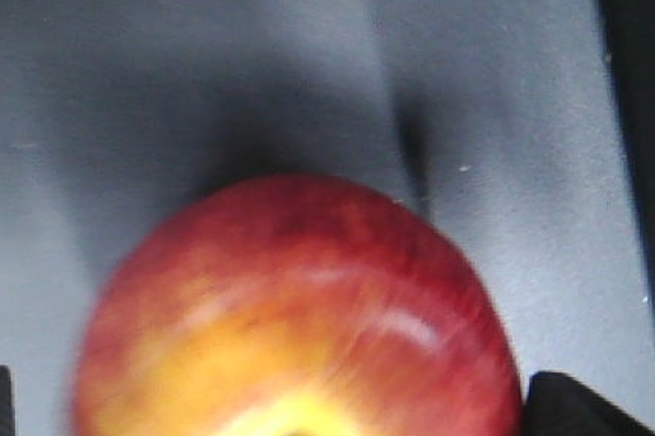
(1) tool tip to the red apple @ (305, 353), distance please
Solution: 19mm
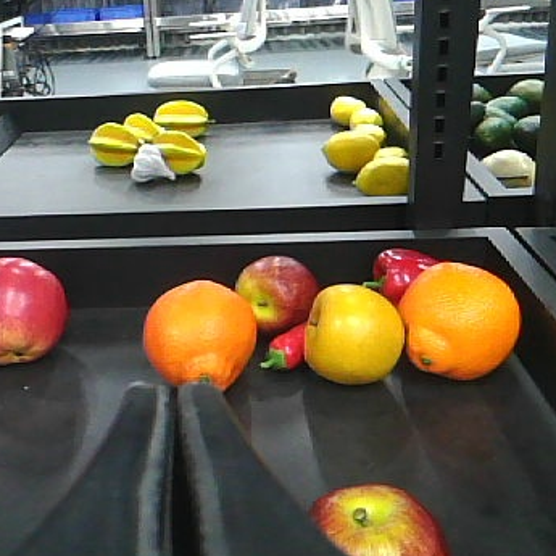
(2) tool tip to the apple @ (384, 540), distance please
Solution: 320mm
